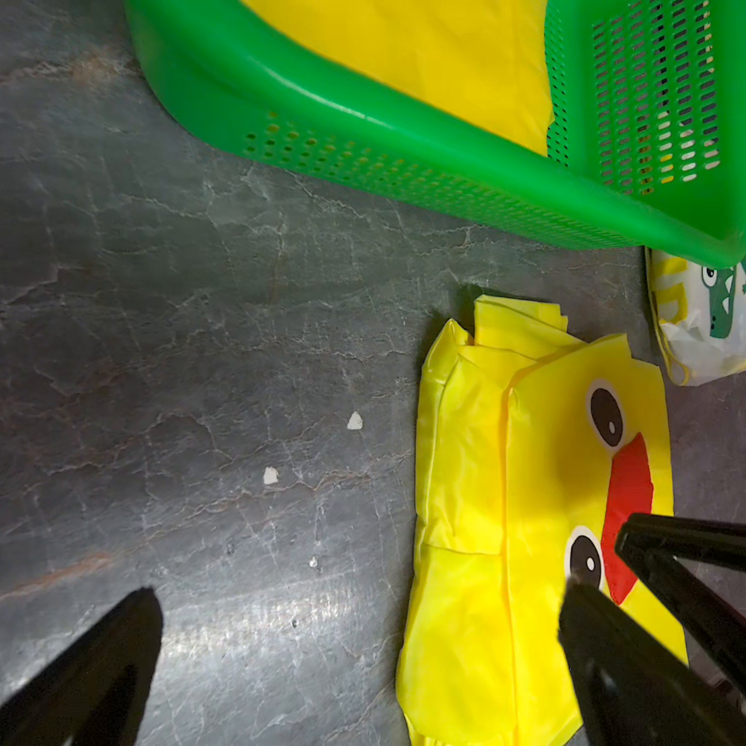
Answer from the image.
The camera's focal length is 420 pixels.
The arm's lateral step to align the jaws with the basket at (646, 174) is 204 millimetres right.
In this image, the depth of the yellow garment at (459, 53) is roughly 228 millimetres.
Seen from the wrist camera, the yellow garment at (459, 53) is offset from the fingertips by 54 millimetres right.
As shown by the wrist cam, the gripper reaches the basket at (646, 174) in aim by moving up.
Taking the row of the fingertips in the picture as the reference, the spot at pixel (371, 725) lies below it.
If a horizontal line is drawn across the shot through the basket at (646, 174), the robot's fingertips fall below it.
